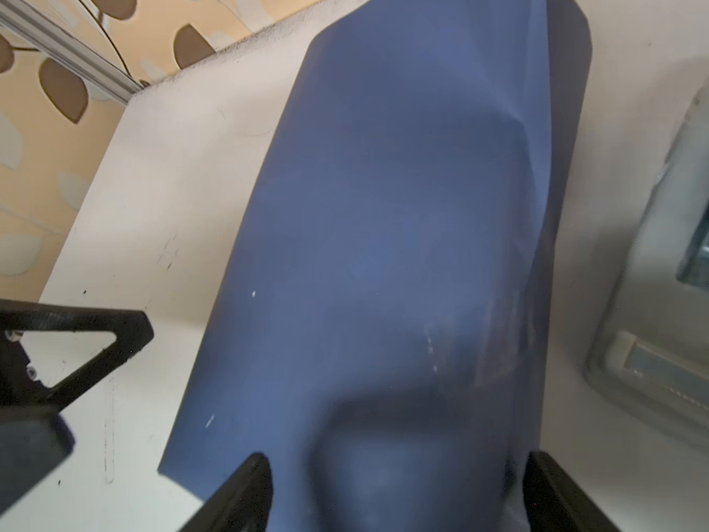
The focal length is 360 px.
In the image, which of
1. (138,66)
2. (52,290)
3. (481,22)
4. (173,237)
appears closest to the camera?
(481,22)

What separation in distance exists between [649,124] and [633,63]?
0.04 metres

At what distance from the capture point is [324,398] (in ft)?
0.38

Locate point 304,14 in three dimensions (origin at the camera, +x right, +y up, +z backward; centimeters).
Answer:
(-5.1, 25.1, -39.1)

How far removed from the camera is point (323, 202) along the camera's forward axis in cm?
14.8

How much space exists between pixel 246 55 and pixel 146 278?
0.26 m

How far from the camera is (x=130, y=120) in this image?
1.971ft

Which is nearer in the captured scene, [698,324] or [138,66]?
[698,324]

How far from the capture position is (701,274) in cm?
9.8

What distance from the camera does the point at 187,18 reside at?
503mm

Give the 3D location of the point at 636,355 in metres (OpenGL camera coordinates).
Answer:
(0.084, -0.025, -0.096)

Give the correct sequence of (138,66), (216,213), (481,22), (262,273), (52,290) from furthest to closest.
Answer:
(138,66)
(52,290)
(216,213)
(262,273)
(481,22)

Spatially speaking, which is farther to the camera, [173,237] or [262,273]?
[173,237]

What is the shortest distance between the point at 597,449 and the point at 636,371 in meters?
0.05

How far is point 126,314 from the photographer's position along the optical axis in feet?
0.62

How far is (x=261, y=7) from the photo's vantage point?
452mm

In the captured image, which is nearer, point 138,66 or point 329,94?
point 329,94

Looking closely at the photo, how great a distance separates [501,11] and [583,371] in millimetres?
134

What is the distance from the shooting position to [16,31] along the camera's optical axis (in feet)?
1.93

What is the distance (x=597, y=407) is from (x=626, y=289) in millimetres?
49

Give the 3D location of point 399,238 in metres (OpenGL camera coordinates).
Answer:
(0.016, 0.009, -0.121)

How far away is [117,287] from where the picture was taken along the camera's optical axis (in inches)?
16.77

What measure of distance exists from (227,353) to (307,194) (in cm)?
7.0
